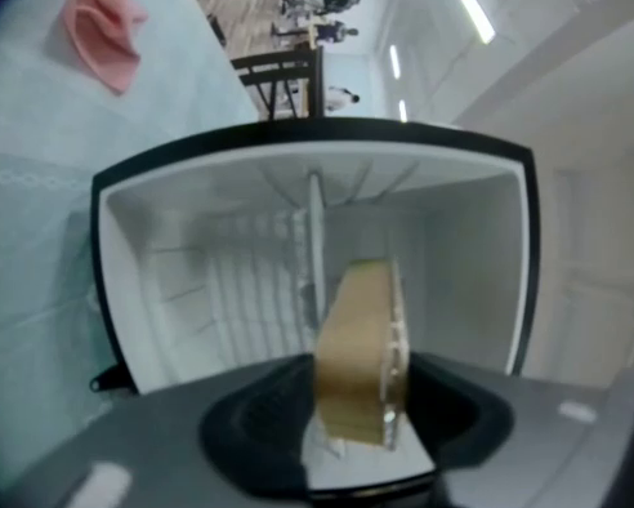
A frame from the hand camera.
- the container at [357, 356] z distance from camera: 8 cm
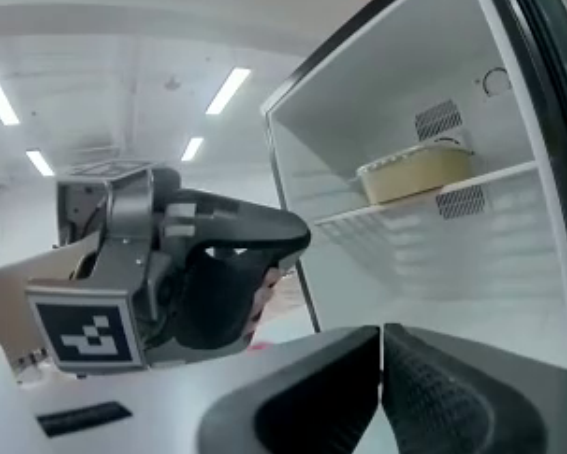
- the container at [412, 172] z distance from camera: 26 cm
